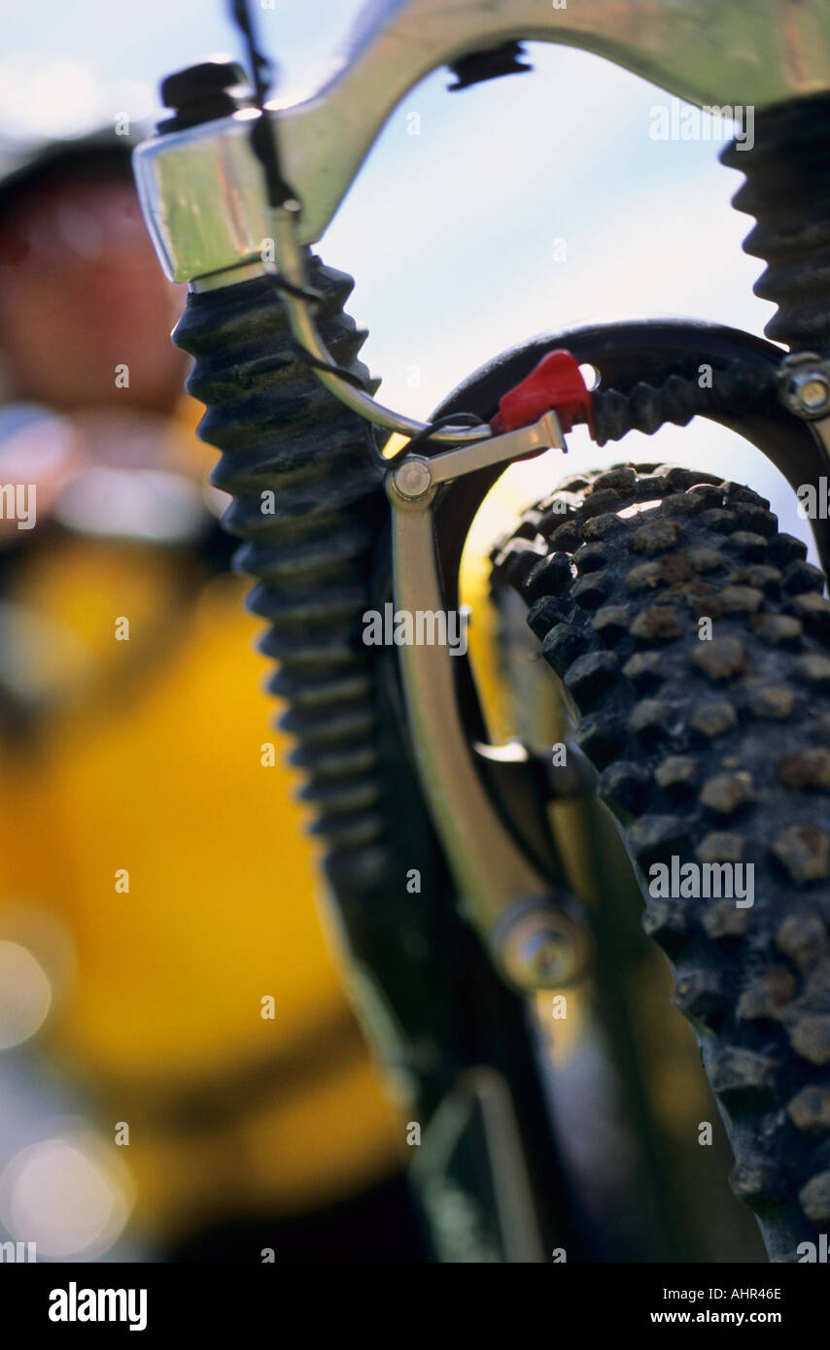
### Please tell me the depth of the bolt at (539, 947) as seen from the camera.
401 millimeters

### Please tell me the depth of the metal bracket at (446, 750) as seen from the camera.
404 millimeters

### Please tell me the depth of the surface at (479, 1104) as seen from the camera.
514 millimeters

### Please tell me the depth of the surface at (707, 48) as seen from the camera.
380 millimeters

### Please tell me the depth of the surface at (309, 755) as seen from the camera.
458 millimeters

### Please tell me the depth of the surface at (212, 378) as seen from the camera.
416 millimeters

### The metal bracket at (446, 750) is how far from the bolt at (539, 947)?
42 millimeters

